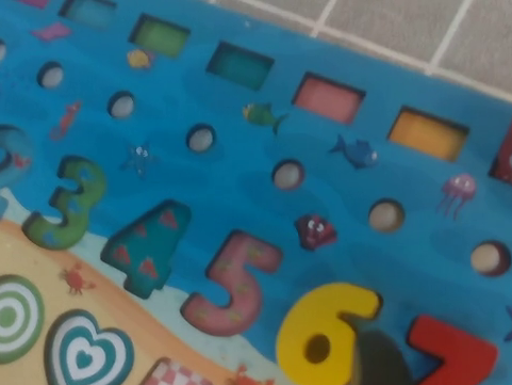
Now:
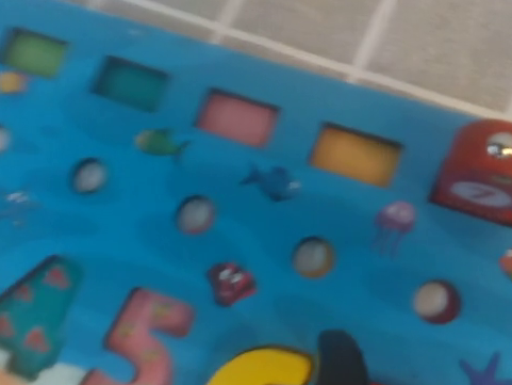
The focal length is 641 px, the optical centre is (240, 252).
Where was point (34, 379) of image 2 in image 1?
[146, 297]
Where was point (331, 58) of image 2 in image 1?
[412, 55]
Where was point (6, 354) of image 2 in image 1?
[124, 276]
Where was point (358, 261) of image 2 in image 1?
[424, 220]
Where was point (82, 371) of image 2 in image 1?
[186, 294]
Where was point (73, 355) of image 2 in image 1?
[179, 281]
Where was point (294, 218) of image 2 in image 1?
[372, 182]
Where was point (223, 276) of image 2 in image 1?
[310, 225]
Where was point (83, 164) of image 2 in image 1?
[197, 129]
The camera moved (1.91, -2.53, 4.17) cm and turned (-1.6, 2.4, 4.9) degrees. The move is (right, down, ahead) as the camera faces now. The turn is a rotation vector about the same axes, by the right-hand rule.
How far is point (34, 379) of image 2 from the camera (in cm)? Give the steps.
Match in image 1: (146, 297)
Lens distortion: small
With the camera's turn undone = (146, 297) rotated by (1.6, -2.4, -4.9) degrees = (122, 288)
Shift in y = 288 - 379 = -91 px
Pixels from centre = 288 - 252 = 36 px
Depth = (focal length * move down - pixels from centre * move ahead) / shift = (641 * (-2.53) - 36 * 4.17) / (-91) = (-1621.73 - 150.12) / (-91) = -1771.85 / (-91) = 19.5 cm
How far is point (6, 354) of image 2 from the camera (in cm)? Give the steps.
Match in image 1: (124, 276)
Lens distortion: small
With the camera's turn undone = (124, 276) rotated by (1.6, -2.4, -4.9) degrees = (98, 269)
Shift in x = 98 - 6 = 92 px
Pixels from centre = 98 - 240 = -142 px
Depth = (focal length * move right - pixels from centre * move ahead) / shift = (641 * 1.91 - (-142) * 4.17) / 92 = (1224.31 - (-592.14)) / 92 = 1816.45 / 92 = 19.7 cm
